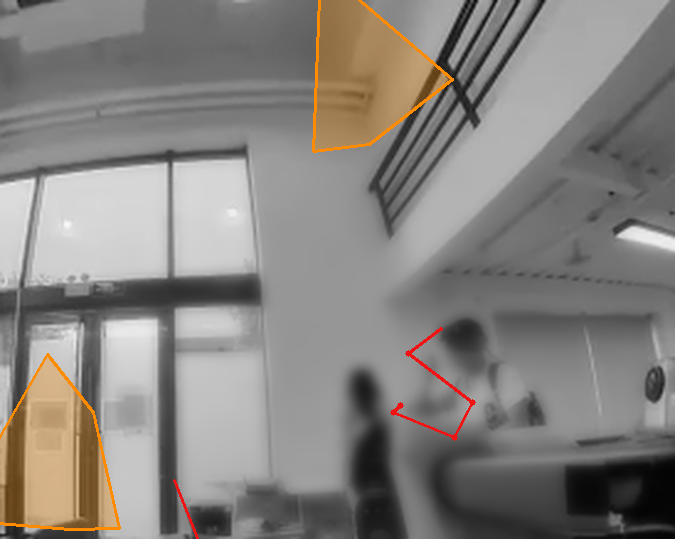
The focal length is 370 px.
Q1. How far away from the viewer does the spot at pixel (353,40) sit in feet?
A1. around 14.0 feet

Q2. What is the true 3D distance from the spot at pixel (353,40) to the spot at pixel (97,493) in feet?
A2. around 18.0 feet

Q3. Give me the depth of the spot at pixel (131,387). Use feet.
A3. around 9.8 feet

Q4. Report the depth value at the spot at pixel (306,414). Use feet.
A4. around 10.5 feet

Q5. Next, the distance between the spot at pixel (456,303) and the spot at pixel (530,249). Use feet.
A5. around 3.0 feet

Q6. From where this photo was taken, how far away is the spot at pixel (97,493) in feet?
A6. around 8.0 feet

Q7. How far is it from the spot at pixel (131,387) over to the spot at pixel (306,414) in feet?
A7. around 5.5 feet

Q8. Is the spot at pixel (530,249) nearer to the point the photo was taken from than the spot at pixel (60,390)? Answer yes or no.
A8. no

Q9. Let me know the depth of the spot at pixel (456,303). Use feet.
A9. around 13.7 feet

